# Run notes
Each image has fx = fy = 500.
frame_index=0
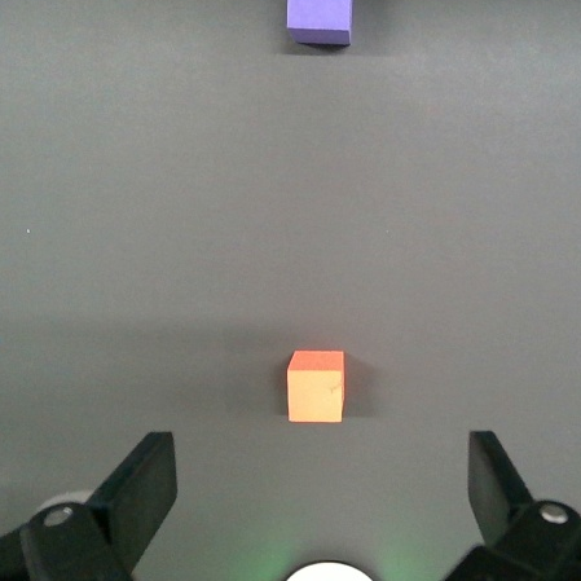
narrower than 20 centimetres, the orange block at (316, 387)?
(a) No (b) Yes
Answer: (b)
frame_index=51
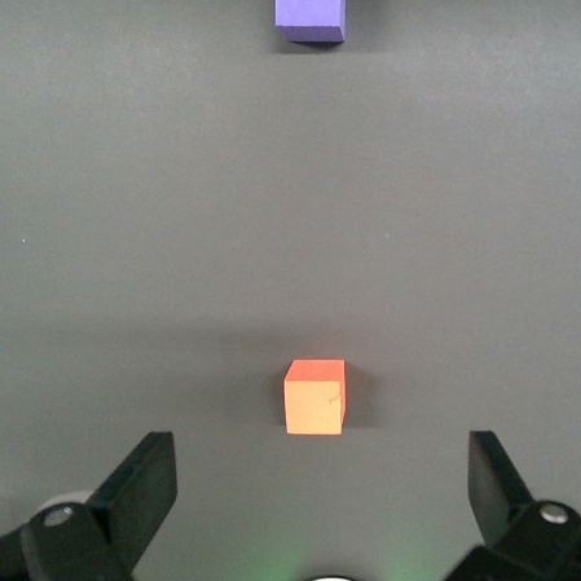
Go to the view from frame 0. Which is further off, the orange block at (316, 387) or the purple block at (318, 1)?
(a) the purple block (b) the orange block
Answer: (b)
